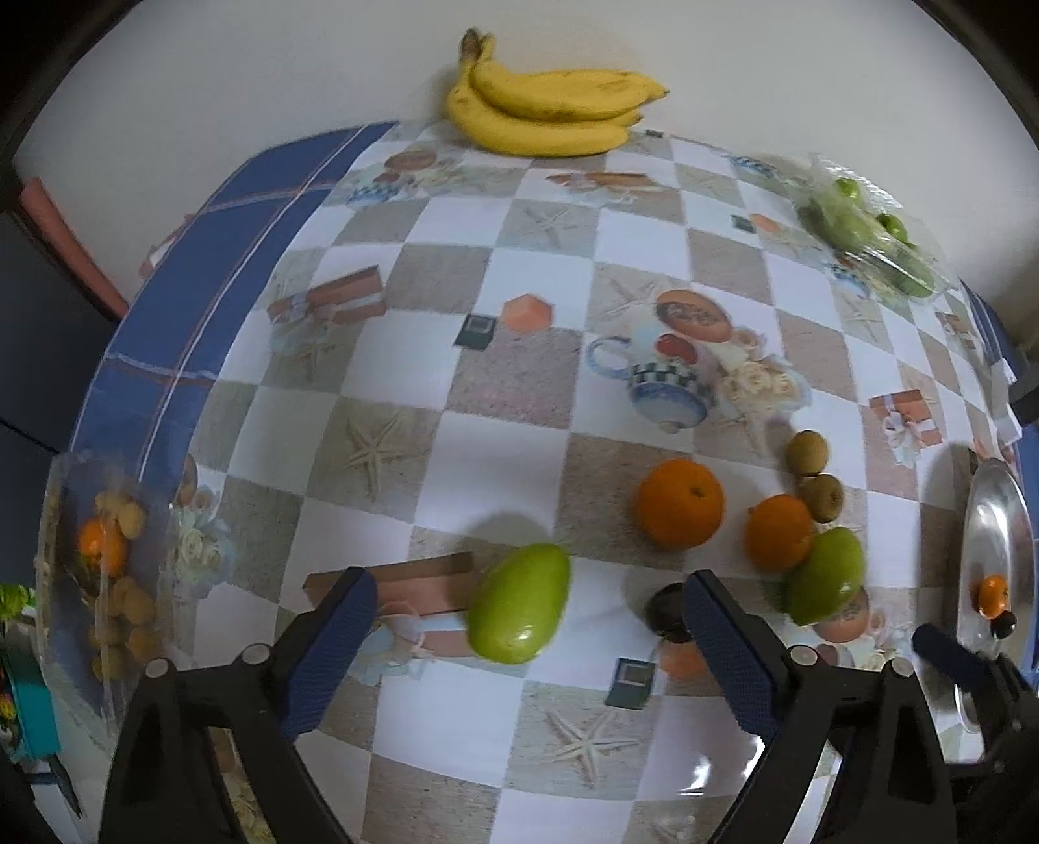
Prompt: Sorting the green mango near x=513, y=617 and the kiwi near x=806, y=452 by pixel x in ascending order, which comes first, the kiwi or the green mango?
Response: the green mango

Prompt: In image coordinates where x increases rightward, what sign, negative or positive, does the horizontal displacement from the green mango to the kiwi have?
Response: positive

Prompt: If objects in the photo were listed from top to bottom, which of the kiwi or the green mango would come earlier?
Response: the kiwi

